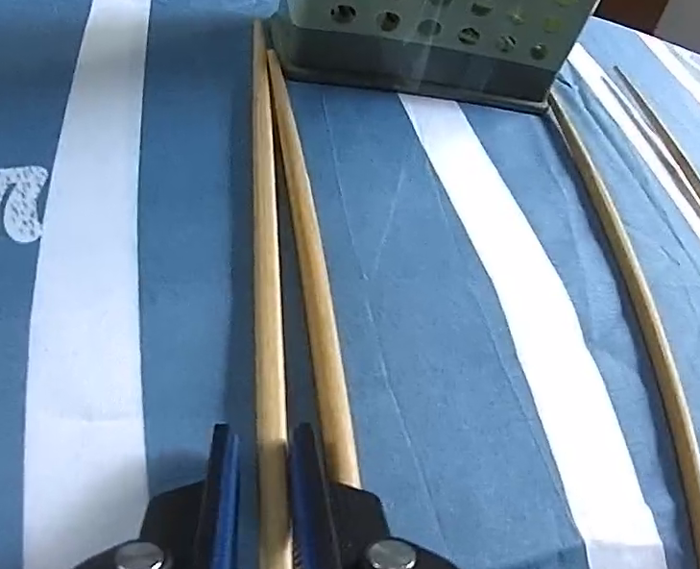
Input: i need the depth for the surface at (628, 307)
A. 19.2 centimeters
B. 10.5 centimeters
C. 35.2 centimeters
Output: A. 19.2 centimeters
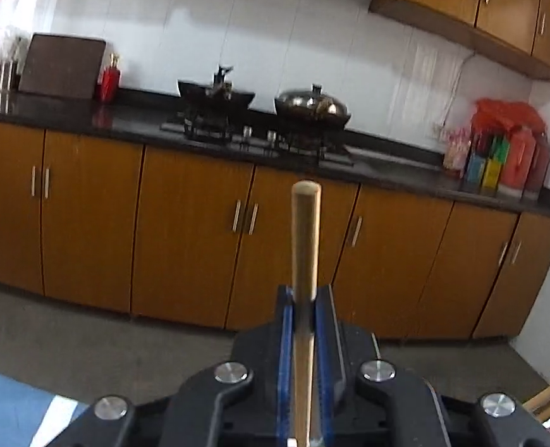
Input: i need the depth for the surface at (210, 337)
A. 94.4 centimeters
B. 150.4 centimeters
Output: B. 150.4 centimeters
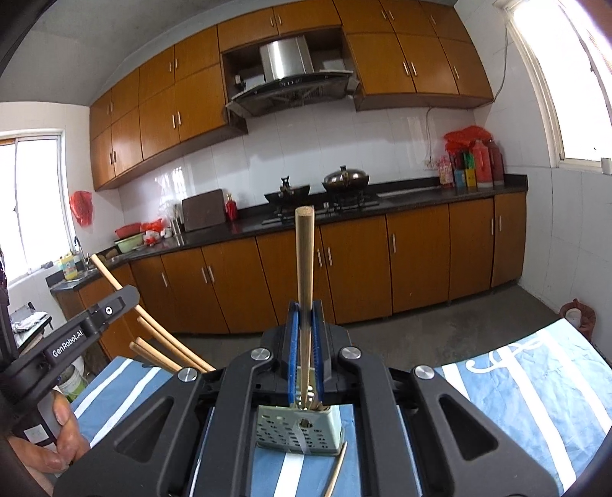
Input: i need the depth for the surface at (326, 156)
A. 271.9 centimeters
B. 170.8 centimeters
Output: B. 170.8 centimeters
